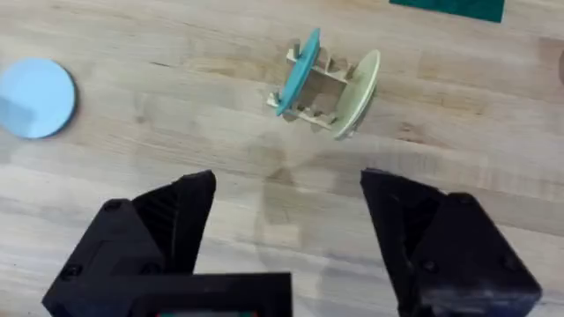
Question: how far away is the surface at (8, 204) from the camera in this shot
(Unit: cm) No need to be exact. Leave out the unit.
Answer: 46

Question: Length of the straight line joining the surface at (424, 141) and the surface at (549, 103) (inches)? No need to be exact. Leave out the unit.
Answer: 7

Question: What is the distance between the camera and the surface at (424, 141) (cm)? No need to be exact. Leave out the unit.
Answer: 45

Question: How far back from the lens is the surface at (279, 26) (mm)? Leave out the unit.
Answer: 463

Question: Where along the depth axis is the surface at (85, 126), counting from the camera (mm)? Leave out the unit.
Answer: 460

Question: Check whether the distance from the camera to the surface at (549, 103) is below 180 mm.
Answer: no

